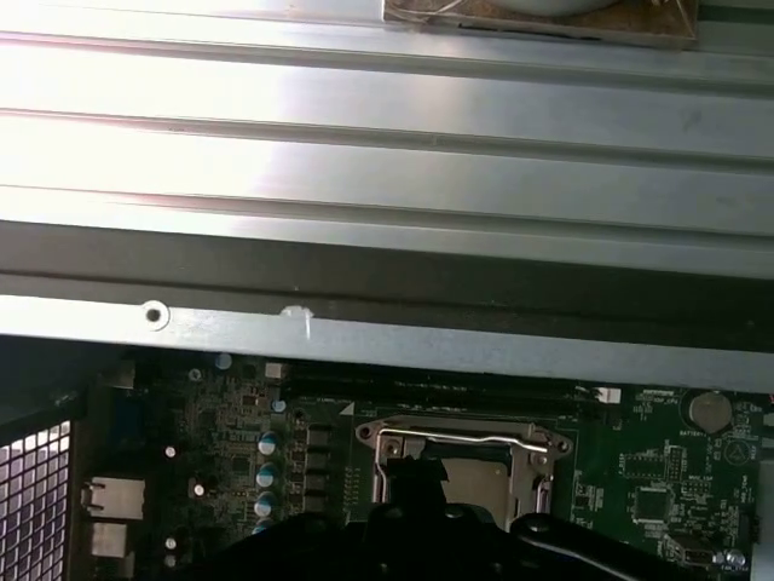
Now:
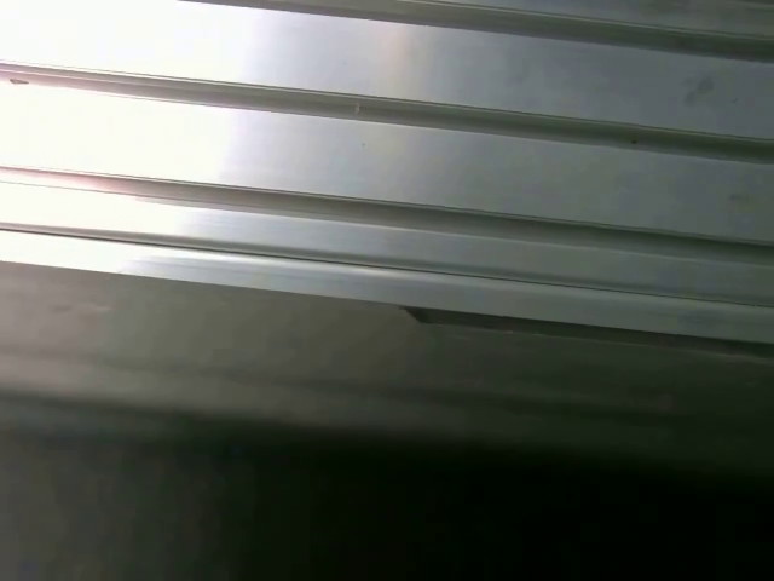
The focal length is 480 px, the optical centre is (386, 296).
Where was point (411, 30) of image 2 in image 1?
[477, 83]
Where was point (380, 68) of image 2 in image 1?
[454, 112]
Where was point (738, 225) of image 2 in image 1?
[724, 220]
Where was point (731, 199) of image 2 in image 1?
[718, 200]
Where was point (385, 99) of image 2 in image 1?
[459, 135]
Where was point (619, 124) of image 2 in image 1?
[633, 147]
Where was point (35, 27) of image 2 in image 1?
[196, 90]
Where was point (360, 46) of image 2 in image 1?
[439, 96]
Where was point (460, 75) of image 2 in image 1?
[514, 115]
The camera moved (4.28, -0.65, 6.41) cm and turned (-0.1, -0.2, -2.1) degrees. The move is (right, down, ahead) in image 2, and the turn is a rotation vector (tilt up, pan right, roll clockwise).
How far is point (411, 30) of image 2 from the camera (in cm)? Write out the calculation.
Match in image 1: (477, 83)
Lens distortion: small
Without the rotation = (477, 83) rotated by (0.1, 0.2, 2.1) degrees = (487, 85)
Parallax in x = 487 - 411 = 76 px
Pixels from centre = 487 - 386 = 101 px
Depth = (focal length * move right - pixels from centre * move ahead) / parallax = (480 * 4.28 - 101 * 6.41) / 76 = (2054.4 - 647.41) / 76 = 1406.99 / 76 = 18.5 cm
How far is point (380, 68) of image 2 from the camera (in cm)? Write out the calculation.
Match in image 1: (454, 112)
Lens distortion: small
Without the rotation = (454, 112) rotated by (0.1, 0.2, 2.1) degrees = (462, 114)
Parallax in x = 462 - 380 = 82 px
Pixels from centre = 462 - 386 = 76 px
Depth = (focal length * move right - pixels from centre * move ahead) / parallax = (480 * 4.28 - 76 * 6.41) / 82 = (2054.4 - 487.16) / 82 = 1567.24 / 82 = 19.1 cm
